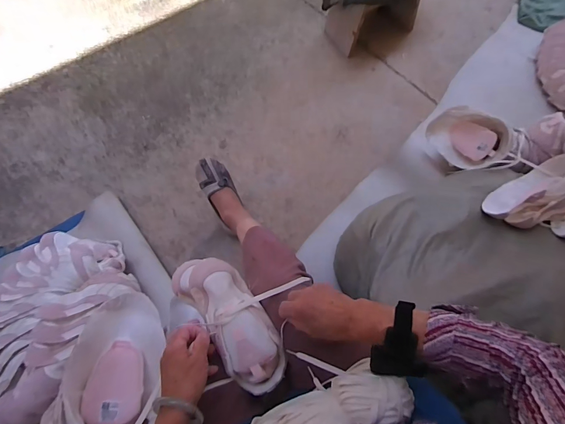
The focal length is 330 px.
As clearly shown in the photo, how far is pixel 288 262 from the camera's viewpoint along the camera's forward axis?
23.75 inches

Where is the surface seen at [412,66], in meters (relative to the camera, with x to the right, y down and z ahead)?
(0.505, -0.561, 1.282)

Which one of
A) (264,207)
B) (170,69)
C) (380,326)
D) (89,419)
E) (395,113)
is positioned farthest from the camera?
(170,69)

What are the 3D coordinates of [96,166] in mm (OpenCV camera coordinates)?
(-633, -155, 1123)

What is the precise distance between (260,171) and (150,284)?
1.546 ft

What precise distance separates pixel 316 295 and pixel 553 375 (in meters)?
0.263

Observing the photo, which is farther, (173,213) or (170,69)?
(170,69)

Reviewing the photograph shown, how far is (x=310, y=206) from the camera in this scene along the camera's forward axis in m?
1.014

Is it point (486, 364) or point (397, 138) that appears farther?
point (397, 138)

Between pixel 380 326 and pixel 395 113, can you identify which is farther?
pixel 395 113

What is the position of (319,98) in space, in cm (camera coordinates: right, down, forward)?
(13.3, -40.8, 119.0)

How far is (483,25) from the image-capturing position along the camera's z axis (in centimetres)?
137.3

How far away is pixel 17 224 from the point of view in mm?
1034

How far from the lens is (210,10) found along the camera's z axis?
4.731ft

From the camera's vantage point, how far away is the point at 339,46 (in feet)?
4.166

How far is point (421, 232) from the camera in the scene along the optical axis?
761 mm

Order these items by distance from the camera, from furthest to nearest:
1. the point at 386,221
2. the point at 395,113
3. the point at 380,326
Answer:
the point at 395,113 > the point at 386,221 > the point at 380,326

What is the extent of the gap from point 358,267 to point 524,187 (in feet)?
1.546

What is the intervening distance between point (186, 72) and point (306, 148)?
58.3 cm

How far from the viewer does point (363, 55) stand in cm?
126.8

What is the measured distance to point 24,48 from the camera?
4.393 ft

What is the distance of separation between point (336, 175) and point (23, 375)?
0.939 metres

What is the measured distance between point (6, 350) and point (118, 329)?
0.465 metres
